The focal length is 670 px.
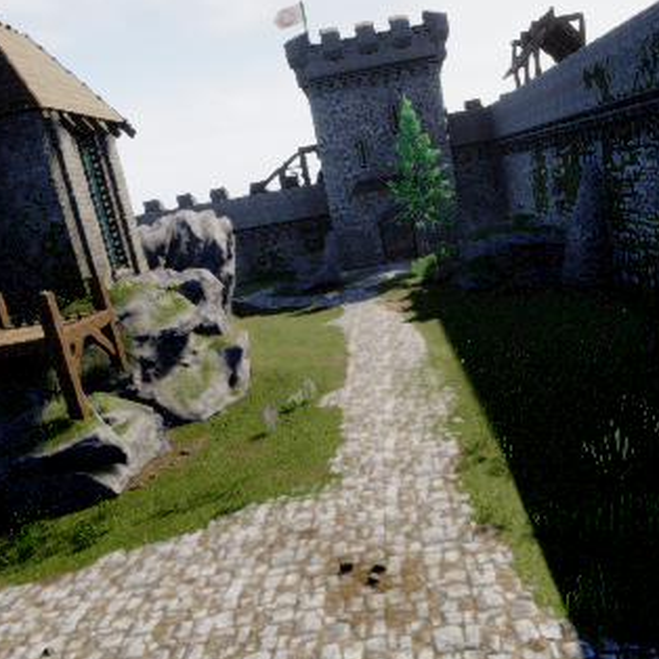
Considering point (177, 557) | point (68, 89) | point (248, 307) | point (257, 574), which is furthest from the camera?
point (248, 307)

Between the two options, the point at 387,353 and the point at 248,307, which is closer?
the point at 387,353

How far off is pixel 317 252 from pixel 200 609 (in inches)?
1792

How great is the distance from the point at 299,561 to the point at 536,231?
2626 cm

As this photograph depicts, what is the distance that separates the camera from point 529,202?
45.4 meters

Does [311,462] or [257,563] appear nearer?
[257,563]

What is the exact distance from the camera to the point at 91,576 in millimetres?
12976

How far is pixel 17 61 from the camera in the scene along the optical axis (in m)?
21.9

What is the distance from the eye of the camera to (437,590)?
10.3 m

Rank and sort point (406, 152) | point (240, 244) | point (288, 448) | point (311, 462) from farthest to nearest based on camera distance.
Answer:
point (240, 244) → point (406, 152) → point (288, 448) → point (311, 462)

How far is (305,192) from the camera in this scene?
2198 inches

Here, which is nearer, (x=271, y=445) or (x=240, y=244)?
(x=271, y=445)

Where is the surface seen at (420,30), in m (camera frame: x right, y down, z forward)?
(6.76, -21.55, 49.10)

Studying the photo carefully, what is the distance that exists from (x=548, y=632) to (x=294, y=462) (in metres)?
8.40

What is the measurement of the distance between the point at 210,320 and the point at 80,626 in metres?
13.6

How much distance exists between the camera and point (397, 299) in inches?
1436

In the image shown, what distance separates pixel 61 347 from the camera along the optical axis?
16593 millimetres

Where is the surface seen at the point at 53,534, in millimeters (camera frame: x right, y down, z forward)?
(-5775, 4341, 14483)

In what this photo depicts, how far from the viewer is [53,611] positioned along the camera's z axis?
473 inches

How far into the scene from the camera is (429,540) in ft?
38.5

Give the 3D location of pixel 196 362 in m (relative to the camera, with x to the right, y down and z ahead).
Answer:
(-4.24, 1.08, 22.10)

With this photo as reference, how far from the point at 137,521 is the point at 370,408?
7.25m

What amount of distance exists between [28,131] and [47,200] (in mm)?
2054
